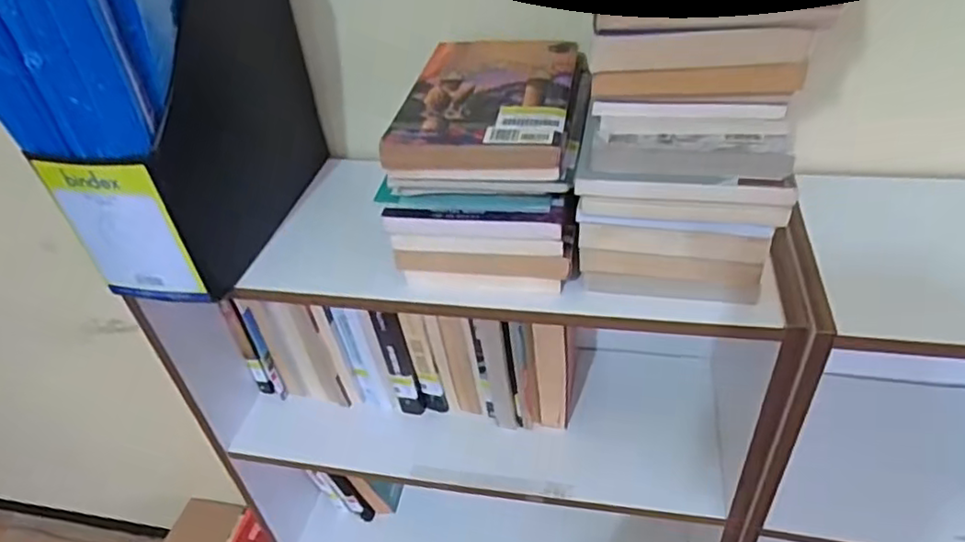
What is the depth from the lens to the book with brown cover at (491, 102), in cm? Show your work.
Edge pixels: (381, 137), (567, 138)
Physical size parallel to the image plane ≈ 15.7 cm
Size in the image = √((567 − 381)² + (138 − 137)²) = 186 px
Focal length ≈ 630 px
Depth = focal length × physical size ÷ size in the image = 630 × 15.7 ÷ 186 = 53.2 cm
